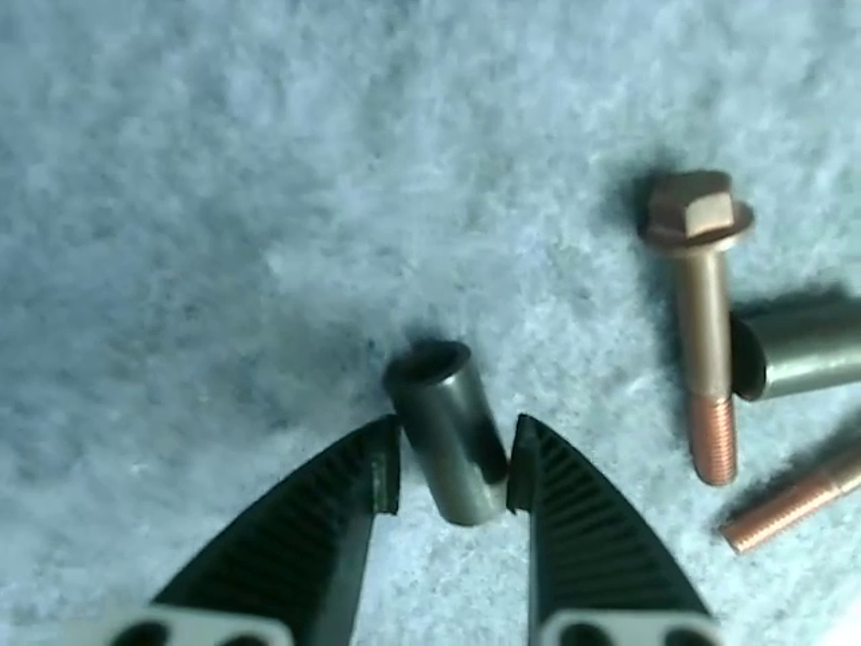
To pass between the copper bolt at (x=700, y=338) and the dark sleeve at (x=444, y=419) without going around either, which side of the dark sleeve at (x=444, y=419) should the fingers skim past, right or left? right
Pulling the copper bolt at (x=700, y=338) toward the side edge of the photo it's farthest from: left or right? left
